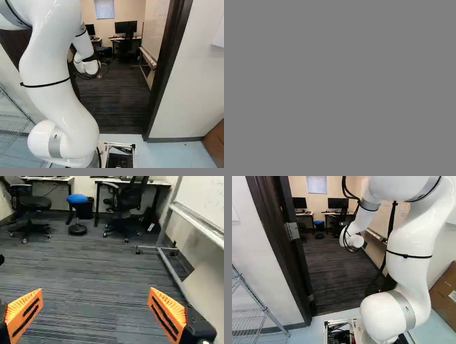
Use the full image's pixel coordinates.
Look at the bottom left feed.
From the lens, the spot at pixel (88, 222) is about 283.9 centimeters away.
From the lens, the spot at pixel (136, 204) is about 218.1 centimeters away.
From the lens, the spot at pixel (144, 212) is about 306.9 centimeters away.
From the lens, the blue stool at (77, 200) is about 200.3 centimeters away.
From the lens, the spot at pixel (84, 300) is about 128.7 centimeters away.
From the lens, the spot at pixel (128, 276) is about 163.2 centimeters away.
